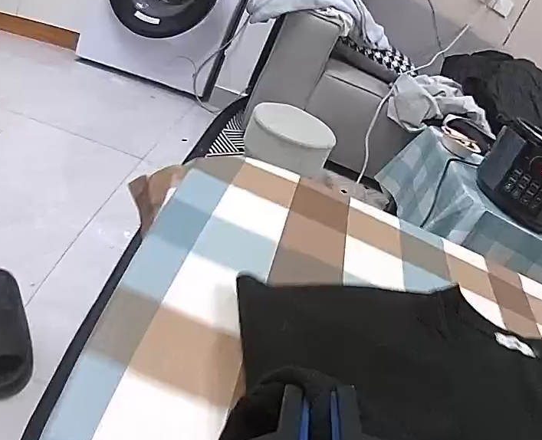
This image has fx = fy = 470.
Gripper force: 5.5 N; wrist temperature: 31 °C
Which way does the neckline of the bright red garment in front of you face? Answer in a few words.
The garment is black, not red
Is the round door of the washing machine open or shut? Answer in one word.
Shut
How far from the camera would you say the surface at <508, 136> is?
123.2 cm
How far off is the dark cooker at <535, 174> from whoever took this picture?
111.6 cm
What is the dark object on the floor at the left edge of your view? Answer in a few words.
A dark slipper or shoe
In this picture, how far from the camera is the black garment at <448, 377>?
39.9 cm
Which one's nearer, the surface at <530, 331> or the checked tablecloth at <209, 271>?
the checked tablecloth at <209, 271>
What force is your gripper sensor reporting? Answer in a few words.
5.5 N
